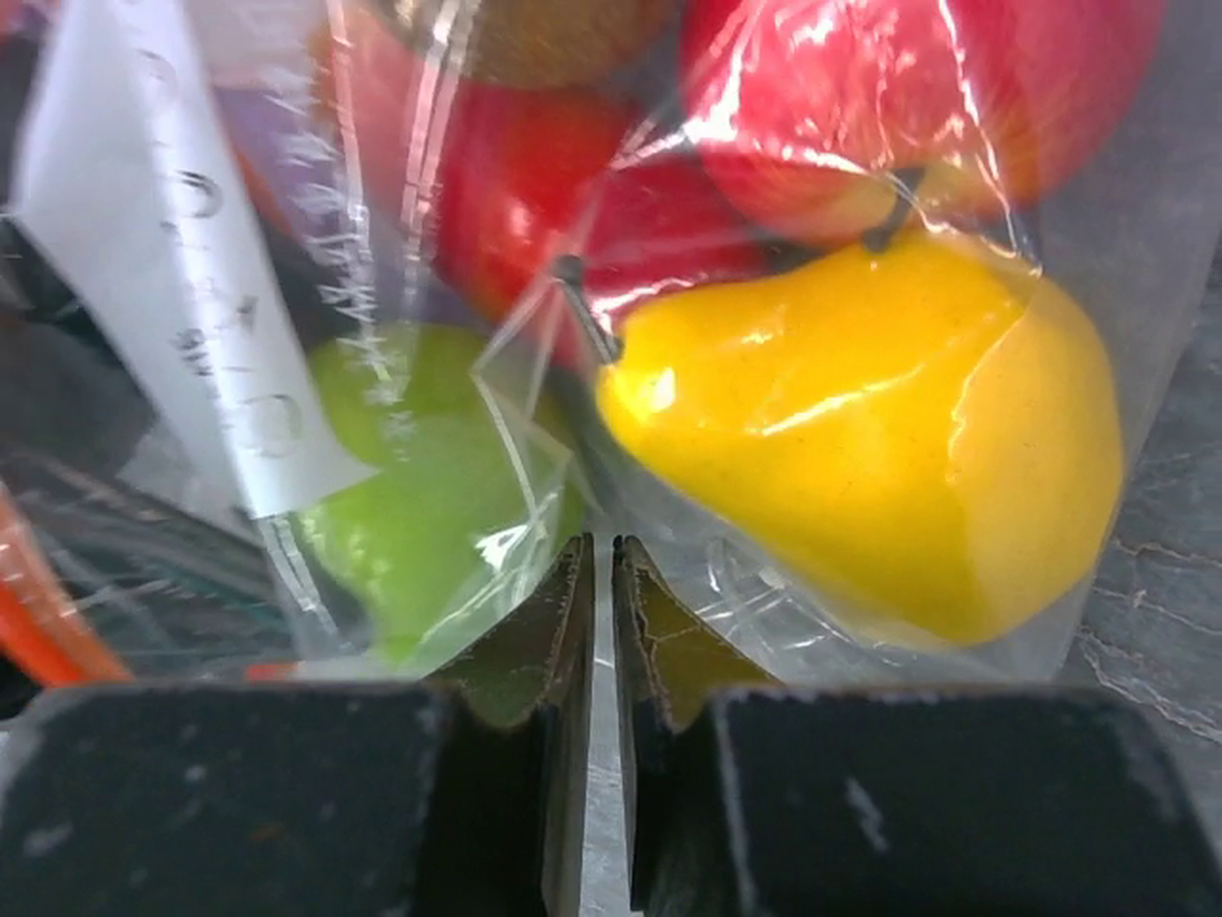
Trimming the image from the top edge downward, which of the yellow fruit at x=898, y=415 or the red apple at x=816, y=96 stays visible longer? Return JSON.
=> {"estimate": "the yellow fruit"}
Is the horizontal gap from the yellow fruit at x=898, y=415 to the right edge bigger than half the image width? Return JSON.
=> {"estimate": "no"}
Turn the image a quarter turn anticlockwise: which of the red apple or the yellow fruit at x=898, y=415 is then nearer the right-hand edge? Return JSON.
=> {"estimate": "the yellow fruit"}
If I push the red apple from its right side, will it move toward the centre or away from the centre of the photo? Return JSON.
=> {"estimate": "toward the centre"}
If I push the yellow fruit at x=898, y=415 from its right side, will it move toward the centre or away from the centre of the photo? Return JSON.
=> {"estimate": "toward the centre"}
